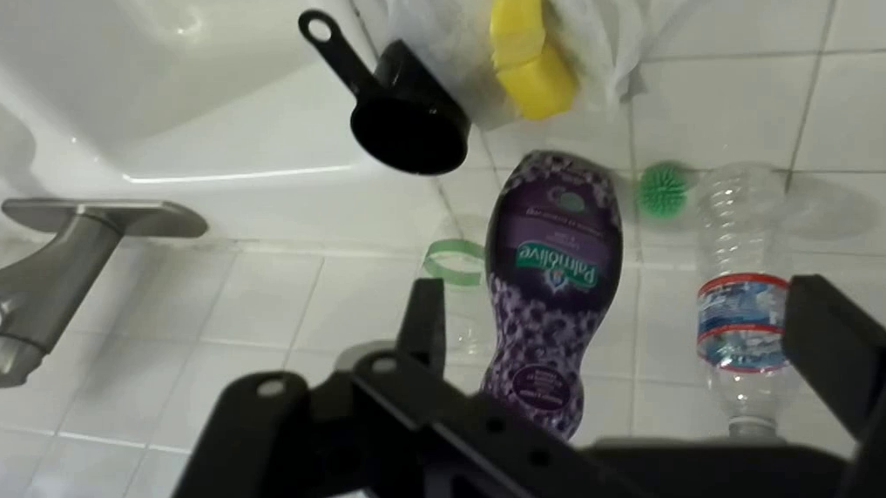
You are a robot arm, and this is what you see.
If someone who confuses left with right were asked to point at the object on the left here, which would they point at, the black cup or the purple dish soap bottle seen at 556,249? The purple dish soap bottle.
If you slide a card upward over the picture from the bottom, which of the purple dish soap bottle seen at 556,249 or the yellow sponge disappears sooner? The purple dish soap bottle.
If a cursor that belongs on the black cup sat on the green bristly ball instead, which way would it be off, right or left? Right.
